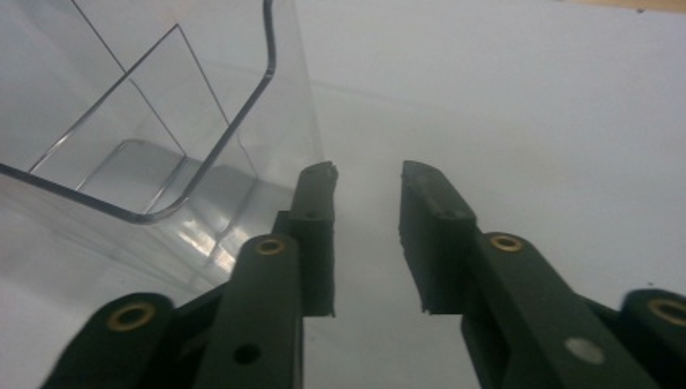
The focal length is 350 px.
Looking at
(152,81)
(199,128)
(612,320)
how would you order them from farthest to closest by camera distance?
(152,81)
(199,128)
(612,320)

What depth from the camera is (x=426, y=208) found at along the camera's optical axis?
0.080 meters

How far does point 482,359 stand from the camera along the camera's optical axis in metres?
0.068

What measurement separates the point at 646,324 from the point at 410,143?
12.9cm

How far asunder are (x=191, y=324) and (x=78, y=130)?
19.3 centimetres

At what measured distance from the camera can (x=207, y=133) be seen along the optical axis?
0.622 feet

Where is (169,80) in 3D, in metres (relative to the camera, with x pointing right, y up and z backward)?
(-0.107, 0.070, -0.216)

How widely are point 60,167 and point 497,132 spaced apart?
0.228 meters

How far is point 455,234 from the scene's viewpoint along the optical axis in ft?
0.244

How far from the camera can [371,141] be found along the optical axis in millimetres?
178

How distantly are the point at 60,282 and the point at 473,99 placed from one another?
21.5cm

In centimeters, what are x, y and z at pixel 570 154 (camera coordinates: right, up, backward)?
(10.7, 1.9, -16.4)

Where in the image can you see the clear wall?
[162,122]

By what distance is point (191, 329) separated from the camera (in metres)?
0.065

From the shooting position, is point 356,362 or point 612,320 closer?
point 612,320

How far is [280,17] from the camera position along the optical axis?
241 millimetres

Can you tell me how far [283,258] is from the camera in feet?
0.231

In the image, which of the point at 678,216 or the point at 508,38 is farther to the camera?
the point at 508,38
